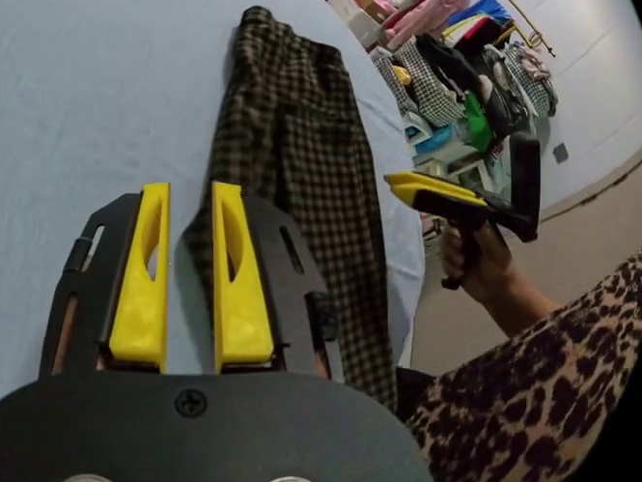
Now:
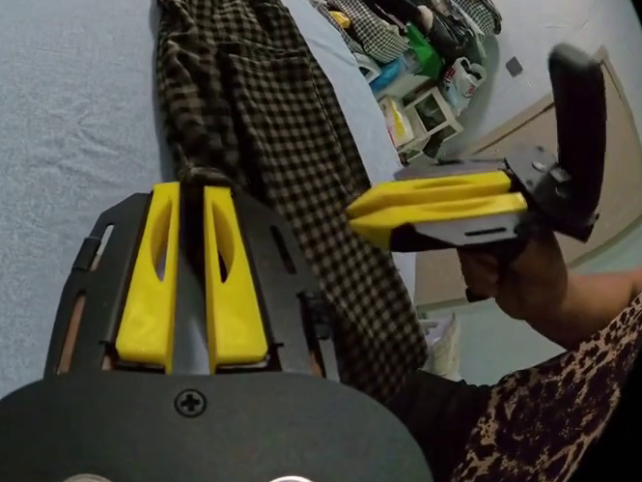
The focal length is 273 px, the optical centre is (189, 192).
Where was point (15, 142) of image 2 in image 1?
[97, 156]
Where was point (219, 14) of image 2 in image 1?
[285, 71]
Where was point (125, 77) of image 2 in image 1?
[194, 118]
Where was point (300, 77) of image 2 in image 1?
[344, 142]
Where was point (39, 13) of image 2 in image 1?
[129, 39]
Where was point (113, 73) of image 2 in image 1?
[185, 112]
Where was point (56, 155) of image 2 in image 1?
[130, 173]
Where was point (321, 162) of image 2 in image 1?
[344, 221]
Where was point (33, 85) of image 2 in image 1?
[118, 109]
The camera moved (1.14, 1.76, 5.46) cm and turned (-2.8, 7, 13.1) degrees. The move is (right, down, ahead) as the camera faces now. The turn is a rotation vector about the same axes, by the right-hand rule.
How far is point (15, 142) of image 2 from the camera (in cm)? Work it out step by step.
In image 1: (97, 156)
Lens distortion: too large to triangulate
Estimated depth ≈ 19.6 cm
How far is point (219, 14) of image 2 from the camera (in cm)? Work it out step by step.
In image 1: (285, 71)
Lens distortion: too large to triangulate
Estimated depth ≈ 34.5 cm
